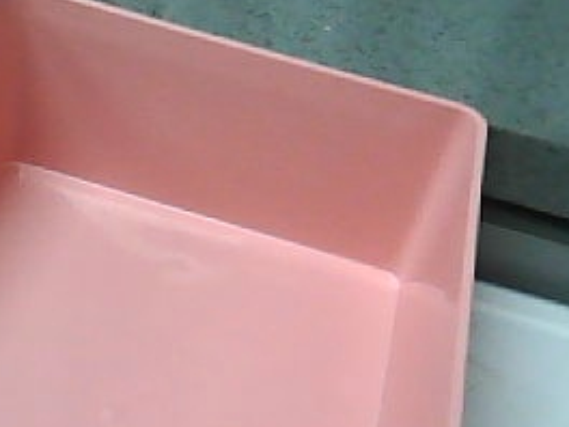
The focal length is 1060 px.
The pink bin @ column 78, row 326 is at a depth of 46.9 cm.
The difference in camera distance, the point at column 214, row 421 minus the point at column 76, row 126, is -9.1 cm.
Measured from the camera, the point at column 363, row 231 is 54.4 cm away.
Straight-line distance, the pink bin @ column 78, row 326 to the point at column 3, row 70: 13.4 cm.
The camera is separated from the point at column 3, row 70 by 50.9 cm.
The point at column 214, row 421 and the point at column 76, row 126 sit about 17.8 cm from each other.
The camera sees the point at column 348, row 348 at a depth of 50.0 cm.
